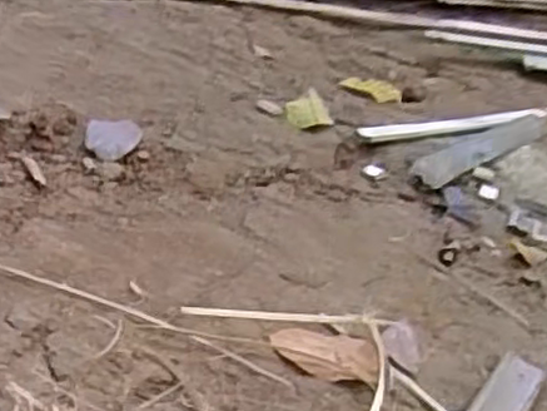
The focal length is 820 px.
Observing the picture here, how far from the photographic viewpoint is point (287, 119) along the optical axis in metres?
1.165

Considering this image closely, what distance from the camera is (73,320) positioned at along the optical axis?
683 mm

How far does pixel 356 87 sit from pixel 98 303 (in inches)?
28.65

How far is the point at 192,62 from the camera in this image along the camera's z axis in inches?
50.30

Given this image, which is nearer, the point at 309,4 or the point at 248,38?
the point at 248,38

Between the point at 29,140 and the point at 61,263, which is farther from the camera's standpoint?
the point at 29,140

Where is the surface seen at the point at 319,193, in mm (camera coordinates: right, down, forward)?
(46, -11, 990)

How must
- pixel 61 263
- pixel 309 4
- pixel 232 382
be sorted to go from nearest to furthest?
pixel 232 382, pixel 61 263, pixel 309 4

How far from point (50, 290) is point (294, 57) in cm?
85.4

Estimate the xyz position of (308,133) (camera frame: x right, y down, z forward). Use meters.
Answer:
(0.036, -0.089, 1.117)

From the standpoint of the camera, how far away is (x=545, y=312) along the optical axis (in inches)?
34.11

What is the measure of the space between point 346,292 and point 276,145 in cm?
30.6

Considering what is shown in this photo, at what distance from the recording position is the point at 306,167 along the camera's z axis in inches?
40.82

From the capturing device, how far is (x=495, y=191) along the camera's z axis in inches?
41.66

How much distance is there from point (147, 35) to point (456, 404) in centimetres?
83.9

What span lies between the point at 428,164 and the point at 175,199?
31.5cm

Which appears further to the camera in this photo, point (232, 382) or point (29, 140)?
point (29, 140)

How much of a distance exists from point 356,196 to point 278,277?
21.9cm

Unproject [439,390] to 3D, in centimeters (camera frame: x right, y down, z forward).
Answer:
(13.3, 15.7, 72.7)

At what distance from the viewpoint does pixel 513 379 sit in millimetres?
753

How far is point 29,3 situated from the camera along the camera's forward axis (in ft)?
4.747

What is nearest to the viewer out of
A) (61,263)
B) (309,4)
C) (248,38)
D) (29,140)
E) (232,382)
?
(232,382)

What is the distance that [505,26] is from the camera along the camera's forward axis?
5.849ft
